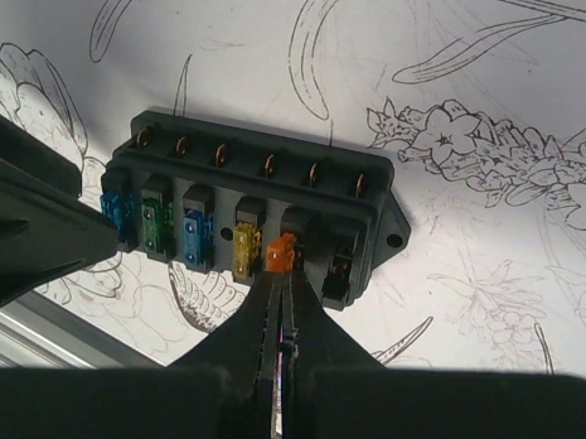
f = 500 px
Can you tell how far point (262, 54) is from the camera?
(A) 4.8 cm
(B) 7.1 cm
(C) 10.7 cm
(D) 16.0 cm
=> (D)
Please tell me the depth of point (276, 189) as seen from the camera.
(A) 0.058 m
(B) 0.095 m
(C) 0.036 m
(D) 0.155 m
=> (D)
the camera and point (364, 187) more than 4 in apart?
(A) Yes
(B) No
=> (A)
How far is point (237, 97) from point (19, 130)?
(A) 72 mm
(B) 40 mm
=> (A)
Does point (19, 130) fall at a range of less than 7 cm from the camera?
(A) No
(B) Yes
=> (A)
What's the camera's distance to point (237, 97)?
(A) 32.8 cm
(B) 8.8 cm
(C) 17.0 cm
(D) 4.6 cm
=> (C)
